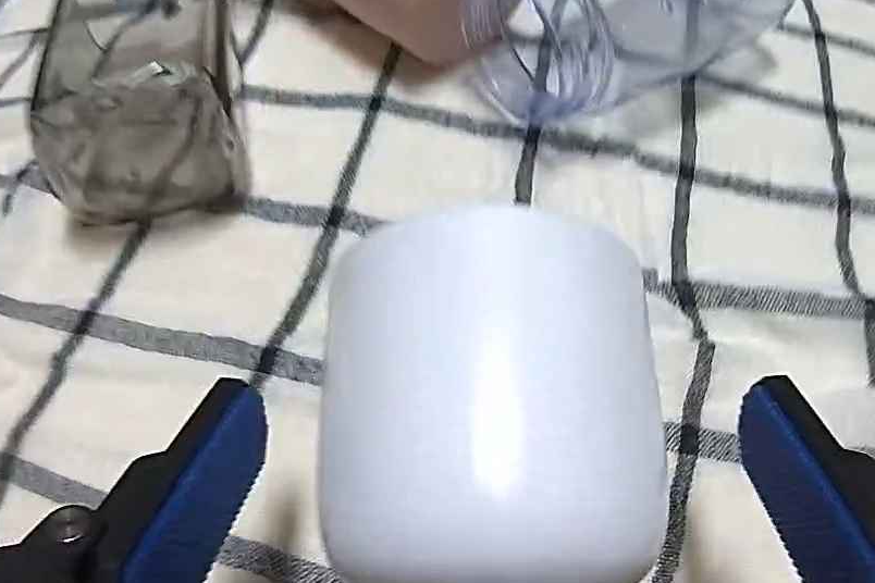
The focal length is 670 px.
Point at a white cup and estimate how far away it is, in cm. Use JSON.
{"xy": [489, 451], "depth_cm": 9.6}
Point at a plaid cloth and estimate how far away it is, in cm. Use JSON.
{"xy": [846, 210], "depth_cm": 21.6}
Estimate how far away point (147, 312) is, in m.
0.175
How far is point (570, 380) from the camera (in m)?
0.105
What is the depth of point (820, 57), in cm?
27.4
